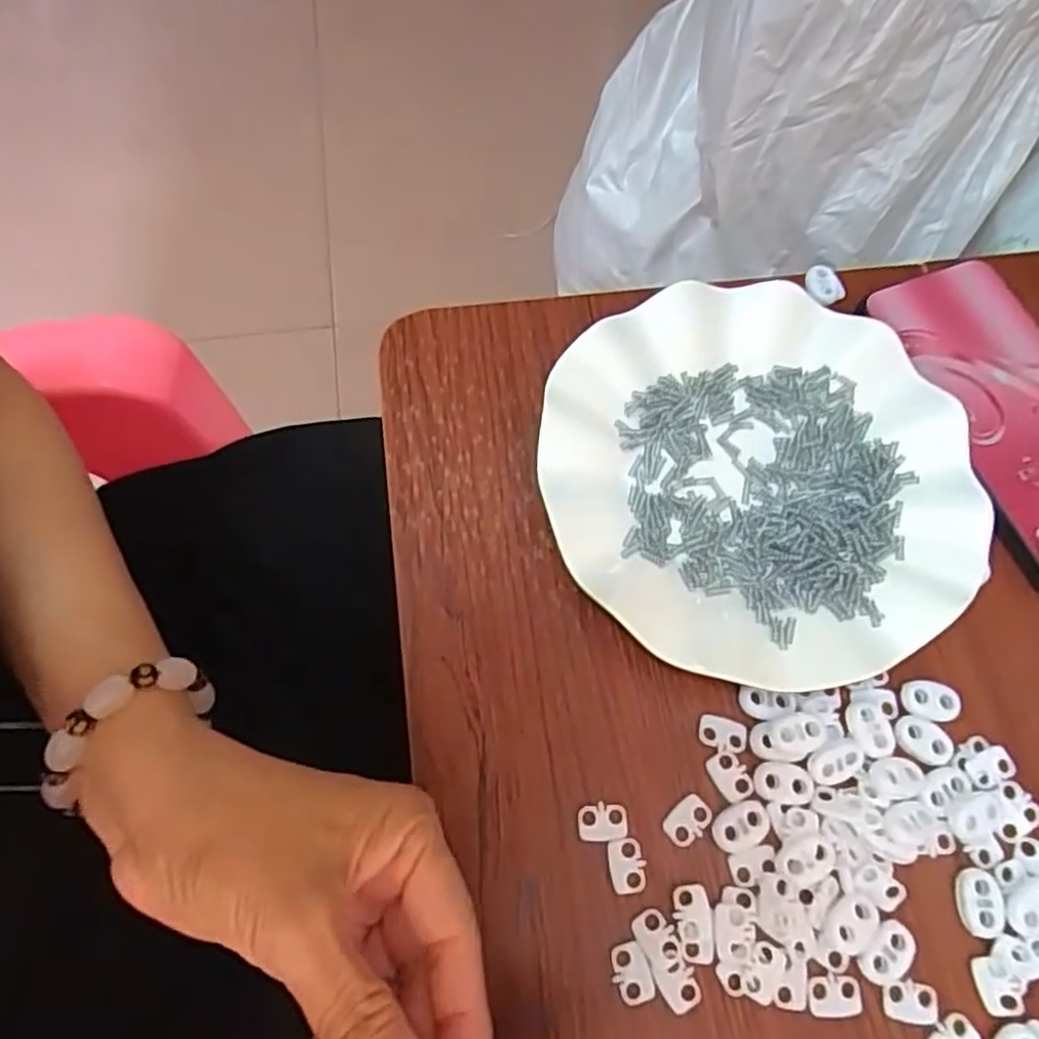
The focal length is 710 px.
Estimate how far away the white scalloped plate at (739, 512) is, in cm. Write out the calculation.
Opposite edges: (541, 495), (989, 495)
True size ≈ 19.7 cm
Size in the image = 989 − 541 = 448 px
Distance = focal length × true size / size in the image = 710 × 19.7 / 448 = 31.2 cm
